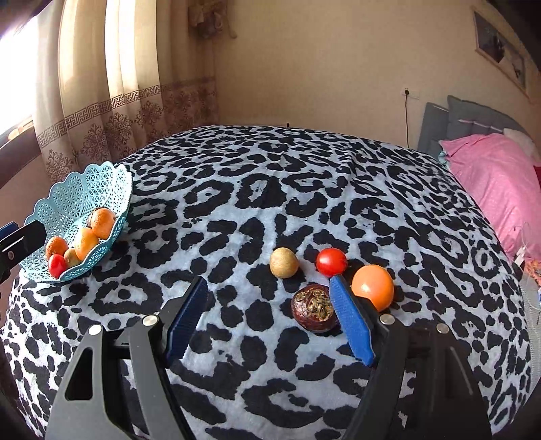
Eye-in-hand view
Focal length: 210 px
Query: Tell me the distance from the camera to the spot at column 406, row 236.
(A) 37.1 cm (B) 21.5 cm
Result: (B) 21.5 cm
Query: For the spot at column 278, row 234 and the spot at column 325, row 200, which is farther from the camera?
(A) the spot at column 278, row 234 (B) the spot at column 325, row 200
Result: (B) the spot at column 325, row 200
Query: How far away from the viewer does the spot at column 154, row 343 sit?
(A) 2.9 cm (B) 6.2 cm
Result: (B) 6.2 cm
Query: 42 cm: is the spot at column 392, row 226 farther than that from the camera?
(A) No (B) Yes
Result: (A) No
